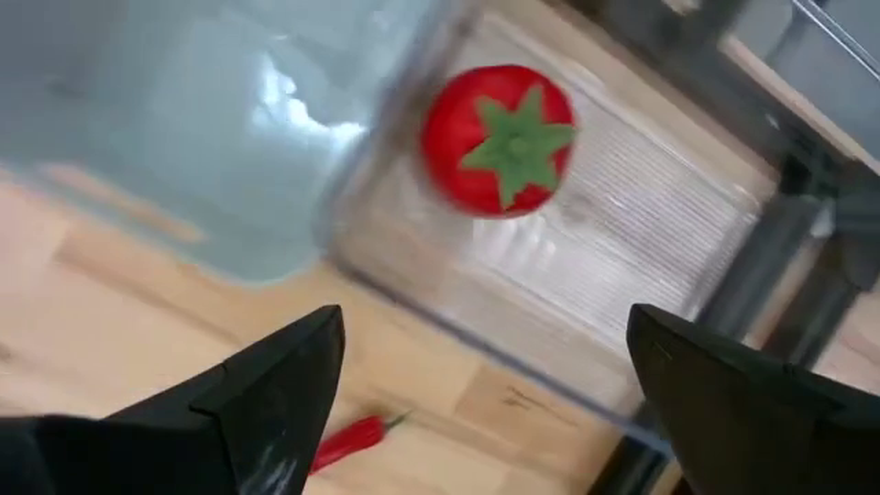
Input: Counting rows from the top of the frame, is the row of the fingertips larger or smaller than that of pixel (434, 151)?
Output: larger
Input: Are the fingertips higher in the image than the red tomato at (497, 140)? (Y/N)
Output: N
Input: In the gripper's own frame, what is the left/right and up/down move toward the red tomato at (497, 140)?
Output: right by 0.009 meters and up by 0.035 meters
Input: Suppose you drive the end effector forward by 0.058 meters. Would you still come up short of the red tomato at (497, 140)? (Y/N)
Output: Y
